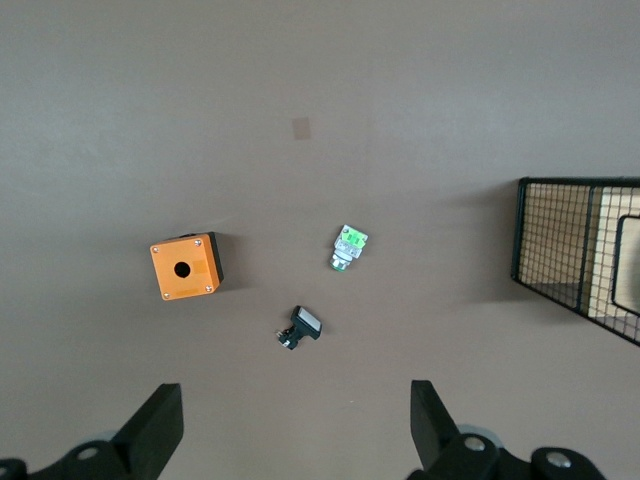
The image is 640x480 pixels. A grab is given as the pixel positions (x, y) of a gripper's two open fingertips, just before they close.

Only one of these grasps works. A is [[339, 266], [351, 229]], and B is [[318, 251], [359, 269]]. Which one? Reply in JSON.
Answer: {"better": "B", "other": "too_narrow"}

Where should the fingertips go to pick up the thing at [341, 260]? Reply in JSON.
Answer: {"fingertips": [[328, 238], [362, 256]]}

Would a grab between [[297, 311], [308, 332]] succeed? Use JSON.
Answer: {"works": false, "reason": "too_narrow"}

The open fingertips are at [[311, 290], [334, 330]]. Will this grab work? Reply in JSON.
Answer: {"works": false, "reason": "misses"}

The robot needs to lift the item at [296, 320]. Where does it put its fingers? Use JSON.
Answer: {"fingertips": [[290, 302], [315, 341]]}

